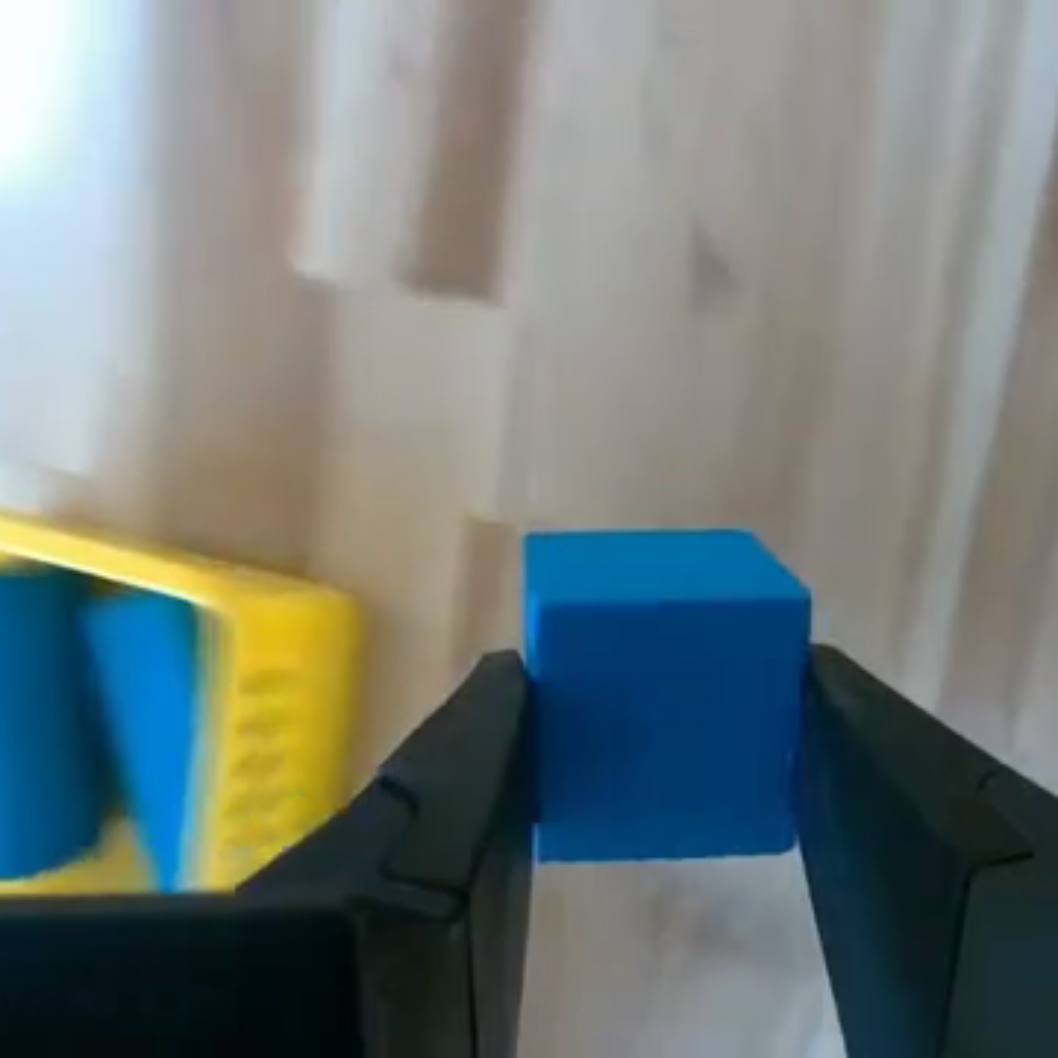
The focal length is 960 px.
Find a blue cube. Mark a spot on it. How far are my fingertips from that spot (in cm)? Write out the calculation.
Where the fingertips would meet: at (659, 704), depth ≈ 11.0 cm
Blue cube: at (659, 636), depth ≈ 9.5 cm
Forward = object depth - fingertip depth = 9.5 - 11.0 = -1.5 cm
Right of the fingertips ≈ -0.1 cm
Down from the fingertips ≈ -0.9 cm
Total distance = √(forward² + right² + down²) = √((-1.5)² + (-0.1)² + (-0.9)²) = 1.8 cm
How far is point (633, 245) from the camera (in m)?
0.17
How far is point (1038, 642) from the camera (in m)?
0.15
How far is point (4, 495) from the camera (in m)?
0.22
